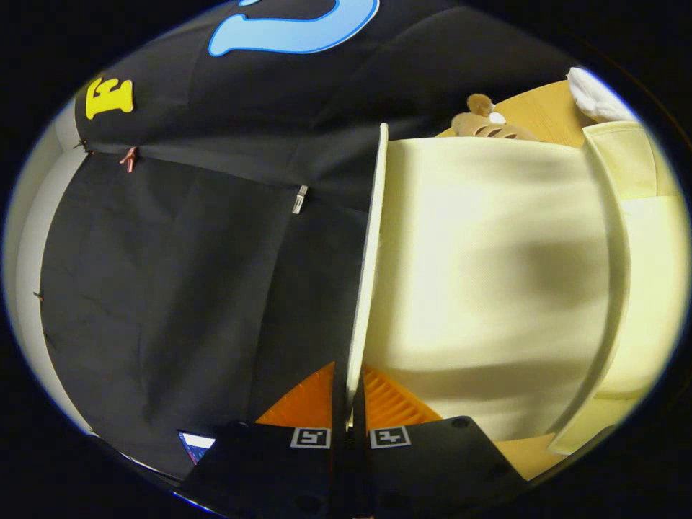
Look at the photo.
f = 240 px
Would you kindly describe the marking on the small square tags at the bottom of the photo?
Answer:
Black-and-white blocky coded pattern
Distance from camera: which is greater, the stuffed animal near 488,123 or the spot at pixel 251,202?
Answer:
It would be the spot at pixel 251,202.
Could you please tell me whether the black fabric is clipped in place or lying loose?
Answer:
The black fabric is clipped in place with small pegs.
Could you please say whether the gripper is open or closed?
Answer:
Closed, pinching a thin cream edge
